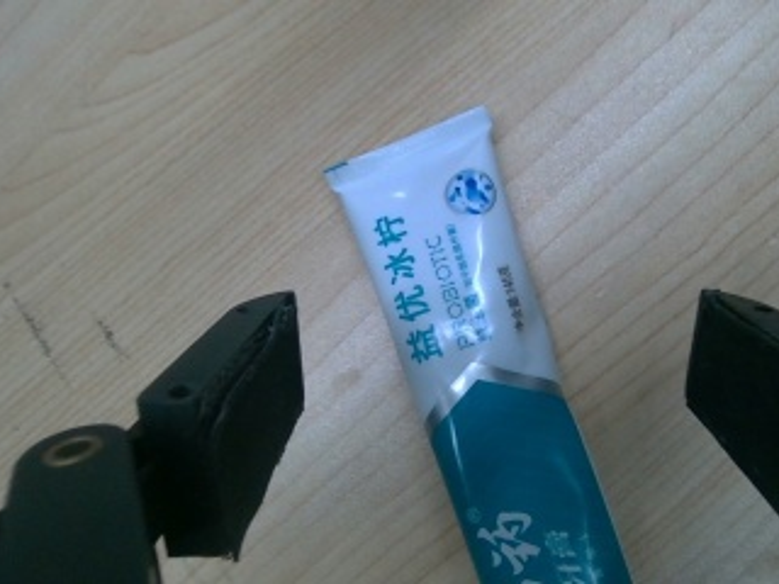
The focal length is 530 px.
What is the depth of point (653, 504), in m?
0.132
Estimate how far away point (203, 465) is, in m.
0.065
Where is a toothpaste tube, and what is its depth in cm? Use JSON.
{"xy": [422, 193], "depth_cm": 13.2}
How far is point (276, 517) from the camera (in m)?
0.150
